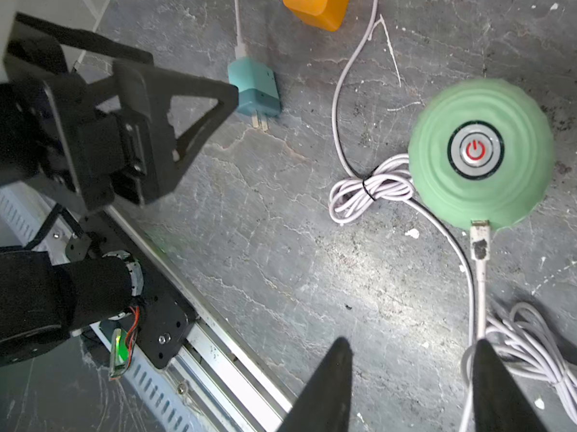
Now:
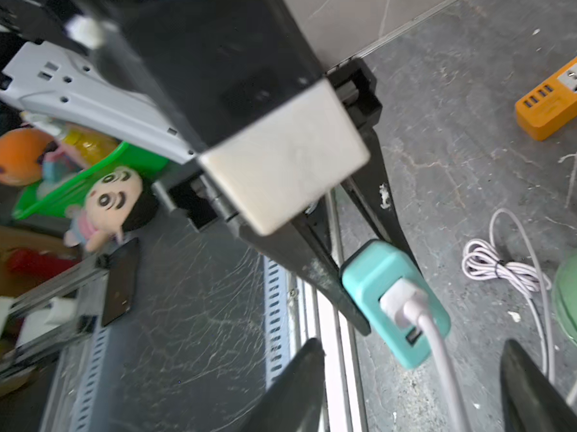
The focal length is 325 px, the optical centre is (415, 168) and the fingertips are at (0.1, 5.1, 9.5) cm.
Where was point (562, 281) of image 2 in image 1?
[414, 179]
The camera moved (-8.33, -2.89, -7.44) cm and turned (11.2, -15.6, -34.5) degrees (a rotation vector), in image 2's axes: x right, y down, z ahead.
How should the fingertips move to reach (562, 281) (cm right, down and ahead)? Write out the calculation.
Same point in image 1: (414, 179)
Lens distortion: small
Corrected for the turn = (414, 179) rotated by (-11.2, 15.6, 34.5) degrees = (474, 266)
Shift in x = 474 - 562 = -88 px
Pixels from centre = 474 - 415 = 59 px
Depth = (focal length * move right - pixels from centre * move ahead) / shift = (325 * (-8.33) - 59 * (-7.44)) / (-88) = (-2707.25 - (-438.96)) / (-88) = -2268.29 / (-88) = 25.8 cm
Right of the camera ~ 11.7 cm
Down from the camera ~ 8.4 cm
From the fingertips = (right, down, depth) - fingertips = (11.7, 8.4, 25.8) - (0.1, 5.1, 9.5) = (11.6, 3.3, 16.3) cm
Between the fingers? no
